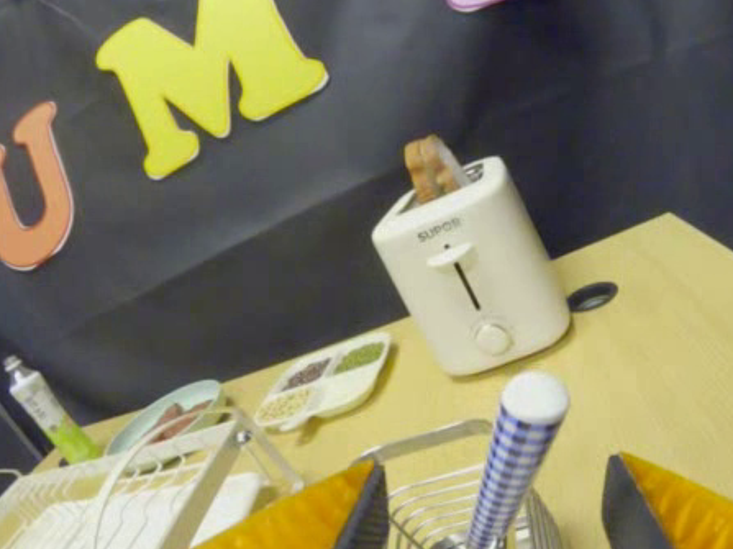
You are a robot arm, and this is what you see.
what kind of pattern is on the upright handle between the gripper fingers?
blue and white checks
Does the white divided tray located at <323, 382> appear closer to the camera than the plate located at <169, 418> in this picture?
yes
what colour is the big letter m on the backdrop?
the letter m is yellow.
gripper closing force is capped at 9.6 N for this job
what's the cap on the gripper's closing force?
9.6 N
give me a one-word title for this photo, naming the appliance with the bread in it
toaster
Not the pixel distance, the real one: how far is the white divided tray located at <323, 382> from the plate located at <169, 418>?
about 294 millimeters
